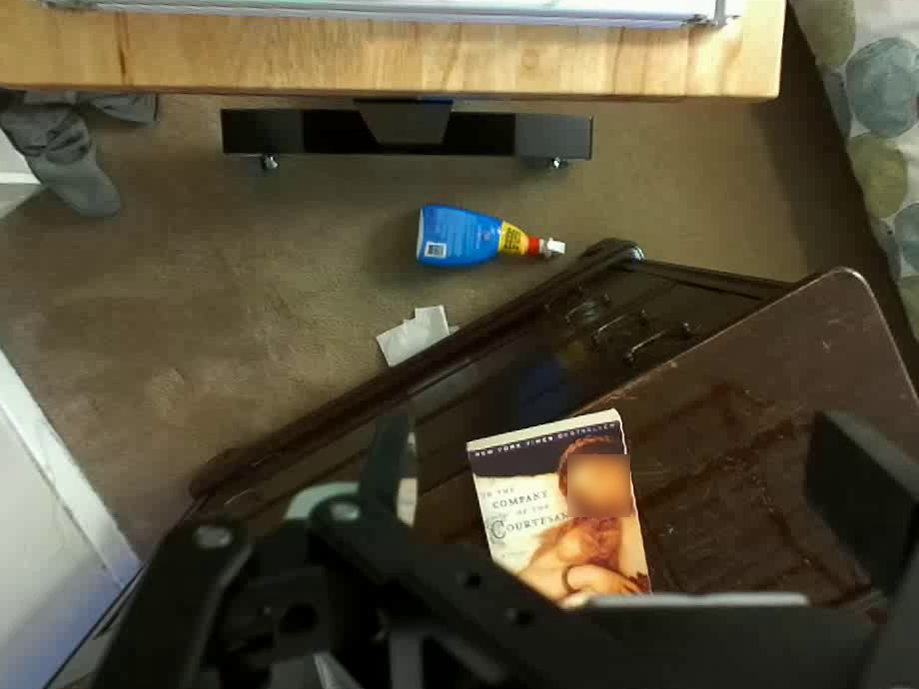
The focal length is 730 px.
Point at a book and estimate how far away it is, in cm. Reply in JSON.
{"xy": [548, 467], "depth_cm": 62.3}
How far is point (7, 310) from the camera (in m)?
1.344
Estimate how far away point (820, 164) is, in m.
1.409
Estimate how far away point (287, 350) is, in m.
1.386
